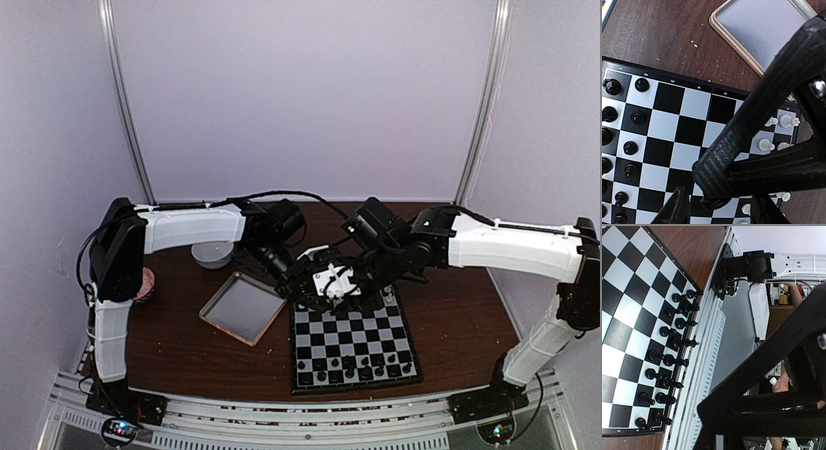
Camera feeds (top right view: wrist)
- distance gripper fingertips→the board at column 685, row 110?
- approximately 5.4 inches
